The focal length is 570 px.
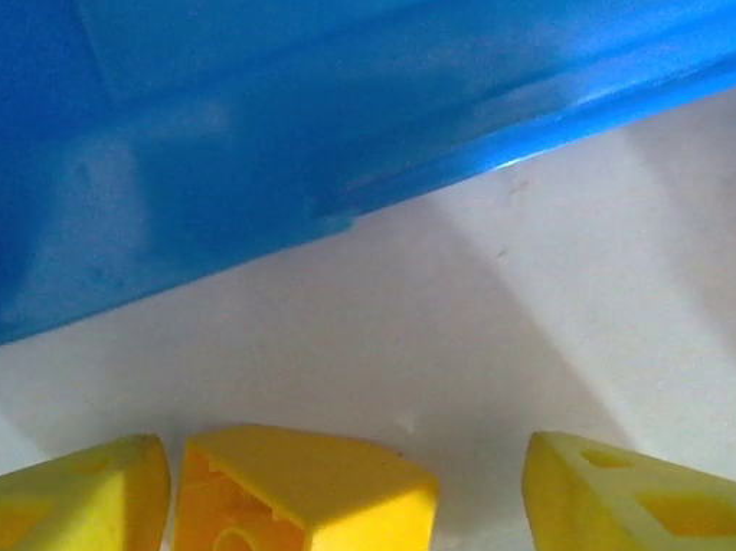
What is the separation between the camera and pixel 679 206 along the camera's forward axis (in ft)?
0.344

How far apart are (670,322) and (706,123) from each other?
37 millimetres

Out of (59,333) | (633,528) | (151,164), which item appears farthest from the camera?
(59,333)

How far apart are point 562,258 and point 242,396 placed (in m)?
0.062

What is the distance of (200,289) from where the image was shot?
3.84 inches

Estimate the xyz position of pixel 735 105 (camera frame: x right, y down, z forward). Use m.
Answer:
(0.066, -0.031, 0.104)

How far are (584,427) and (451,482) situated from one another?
0.087 ft

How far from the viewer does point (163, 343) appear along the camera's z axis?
0.321ft

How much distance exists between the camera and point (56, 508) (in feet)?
0.223

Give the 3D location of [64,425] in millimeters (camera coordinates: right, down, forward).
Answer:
(-54, 26, 98)

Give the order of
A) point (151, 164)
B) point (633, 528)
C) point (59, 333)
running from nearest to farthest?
point (151, 164), point (633, 528), point (59, 333)

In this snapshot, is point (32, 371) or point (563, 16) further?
point (32, 371)

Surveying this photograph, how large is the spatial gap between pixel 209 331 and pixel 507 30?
0.239ft

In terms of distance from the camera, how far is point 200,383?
0.099 m

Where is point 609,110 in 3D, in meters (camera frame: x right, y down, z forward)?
(0.031, -0.021, 0.073)

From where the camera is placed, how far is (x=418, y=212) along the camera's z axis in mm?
100

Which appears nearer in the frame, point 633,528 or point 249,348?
point 633,528

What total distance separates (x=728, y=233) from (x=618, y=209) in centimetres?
2.1

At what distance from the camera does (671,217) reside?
0.105 m

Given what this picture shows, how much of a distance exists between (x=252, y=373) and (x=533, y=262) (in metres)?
0.054

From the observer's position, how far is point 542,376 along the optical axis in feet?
0.347

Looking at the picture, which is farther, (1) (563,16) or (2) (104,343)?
(2) (104,343)

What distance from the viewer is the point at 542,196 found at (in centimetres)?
10.2
